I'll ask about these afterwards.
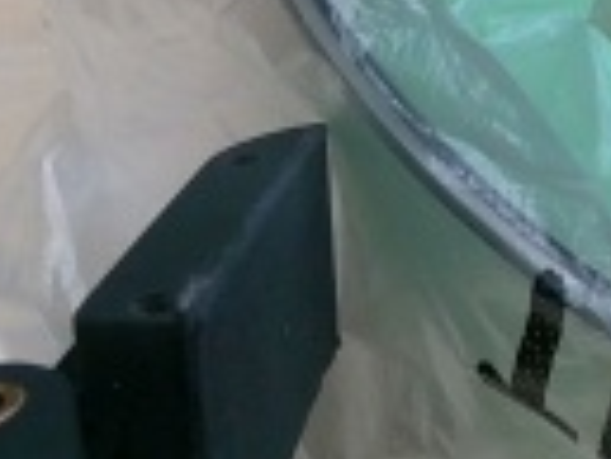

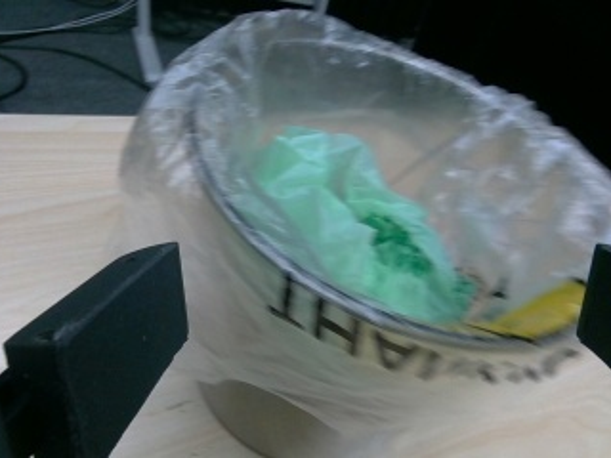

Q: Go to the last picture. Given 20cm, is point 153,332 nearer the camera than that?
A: Yes
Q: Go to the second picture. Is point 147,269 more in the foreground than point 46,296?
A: Yes
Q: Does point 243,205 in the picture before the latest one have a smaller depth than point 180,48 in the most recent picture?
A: Yes
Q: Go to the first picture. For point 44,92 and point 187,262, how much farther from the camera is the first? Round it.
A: About 22cm
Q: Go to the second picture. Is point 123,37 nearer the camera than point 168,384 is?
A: No
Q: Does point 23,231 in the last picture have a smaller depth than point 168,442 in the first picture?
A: No
